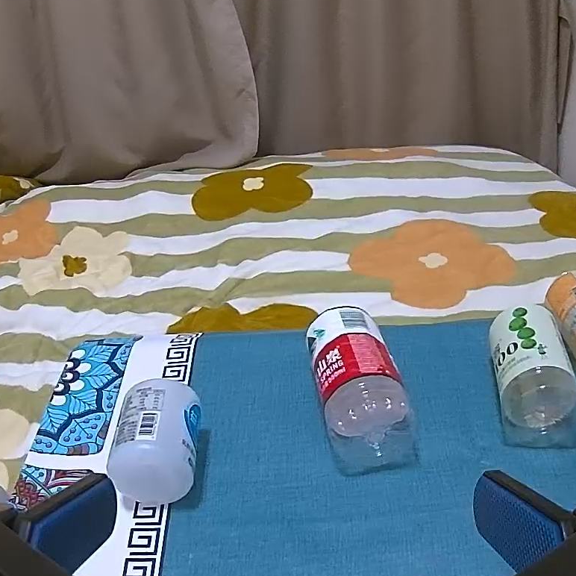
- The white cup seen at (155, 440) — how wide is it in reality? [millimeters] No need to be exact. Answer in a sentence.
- The real width of the white cup seen at (155, 440) is roughly 56 millimetres.
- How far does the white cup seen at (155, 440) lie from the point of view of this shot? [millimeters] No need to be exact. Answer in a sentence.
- In this image, the depth of the white cup seen at (155, 440) is roughly 348 millimetres.
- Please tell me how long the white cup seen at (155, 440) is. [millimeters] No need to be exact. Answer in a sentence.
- The longest measurement of the white cup seen at (155, 440) is around 90 millimetres.
